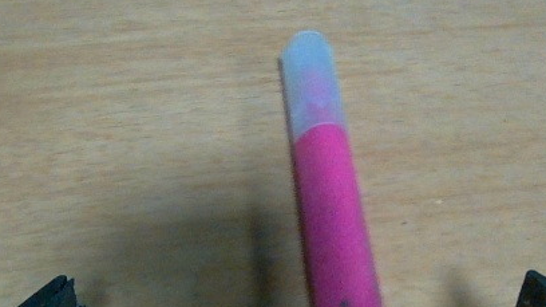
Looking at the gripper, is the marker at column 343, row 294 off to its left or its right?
Right
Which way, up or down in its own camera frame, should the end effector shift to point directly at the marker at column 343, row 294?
Down
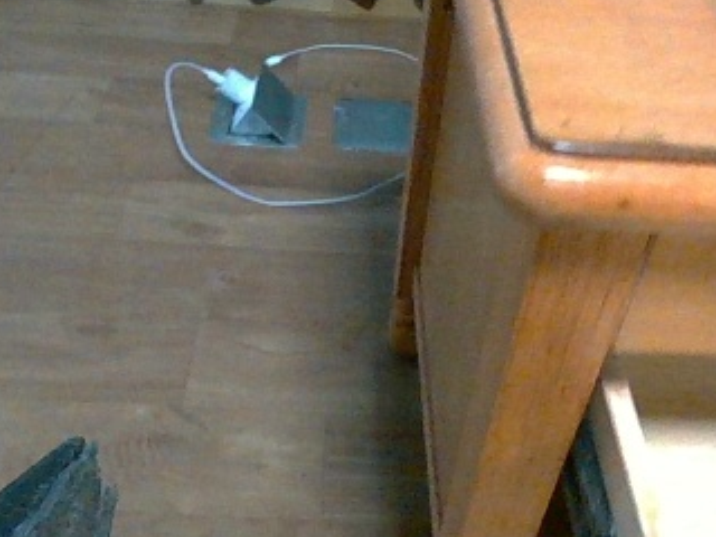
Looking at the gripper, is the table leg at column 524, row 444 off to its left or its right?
Right
